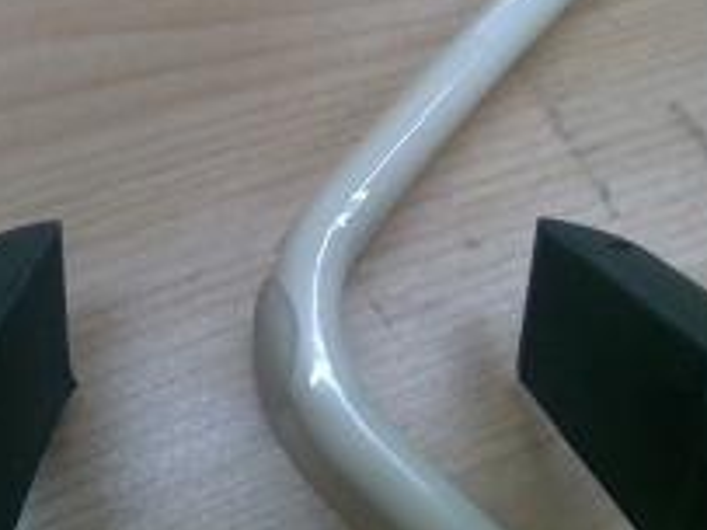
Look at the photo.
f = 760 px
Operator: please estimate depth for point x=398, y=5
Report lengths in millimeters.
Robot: 140
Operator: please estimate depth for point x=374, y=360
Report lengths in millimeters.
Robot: 113
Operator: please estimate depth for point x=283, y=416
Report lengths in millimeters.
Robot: 103
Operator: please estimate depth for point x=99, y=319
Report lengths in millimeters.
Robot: 109
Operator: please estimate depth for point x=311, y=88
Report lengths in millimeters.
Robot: 130
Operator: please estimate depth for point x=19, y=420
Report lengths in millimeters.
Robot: 72
